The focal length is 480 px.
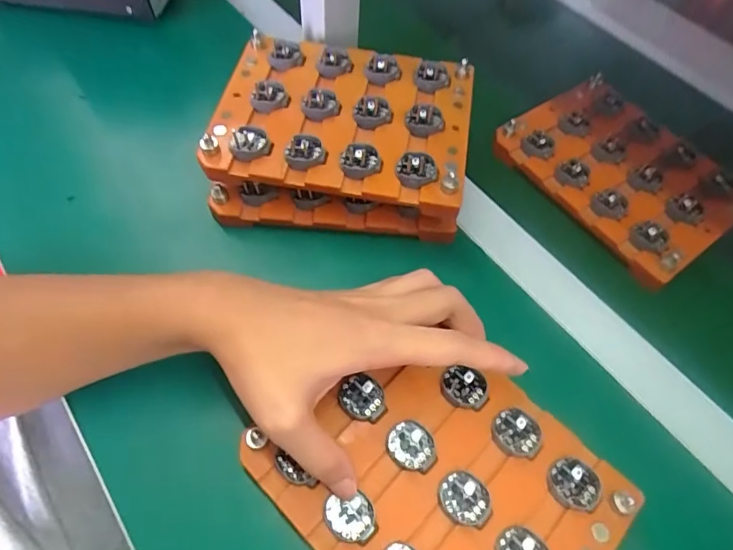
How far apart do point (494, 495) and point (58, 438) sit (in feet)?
1.017

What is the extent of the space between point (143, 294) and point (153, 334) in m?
0.025

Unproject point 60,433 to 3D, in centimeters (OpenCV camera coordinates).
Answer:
(-22.6, 11.7, 35.7)

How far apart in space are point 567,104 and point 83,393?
46.3cm

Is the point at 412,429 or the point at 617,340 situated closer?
the point at 412,429

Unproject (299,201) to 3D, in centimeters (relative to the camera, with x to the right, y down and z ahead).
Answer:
(-5.0, -5.5, 36.1)

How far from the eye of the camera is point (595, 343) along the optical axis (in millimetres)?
352

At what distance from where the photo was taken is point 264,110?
0.363m

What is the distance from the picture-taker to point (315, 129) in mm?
366

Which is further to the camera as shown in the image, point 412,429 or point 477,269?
point 477,269

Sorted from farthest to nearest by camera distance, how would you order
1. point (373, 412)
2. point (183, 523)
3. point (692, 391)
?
point (183, 523), point (692, 391), point (373, 412)

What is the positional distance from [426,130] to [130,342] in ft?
0.796

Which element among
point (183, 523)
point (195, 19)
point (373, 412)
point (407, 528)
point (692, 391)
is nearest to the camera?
point (407, 528)

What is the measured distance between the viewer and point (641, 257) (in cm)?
37.6

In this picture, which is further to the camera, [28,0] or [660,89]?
[660,89]

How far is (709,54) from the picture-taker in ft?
3.021

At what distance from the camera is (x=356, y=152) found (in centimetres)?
33.5

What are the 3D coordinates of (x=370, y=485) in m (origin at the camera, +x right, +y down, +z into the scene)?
(0.002, 0.116, 0.268)

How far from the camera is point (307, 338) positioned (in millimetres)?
244

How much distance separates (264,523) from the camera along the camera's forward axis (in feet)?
1.170

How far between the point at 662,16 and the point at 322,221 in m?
0.937

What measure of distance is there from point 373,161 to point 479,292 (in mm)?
130

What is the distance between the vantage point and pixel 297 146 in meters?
0.336
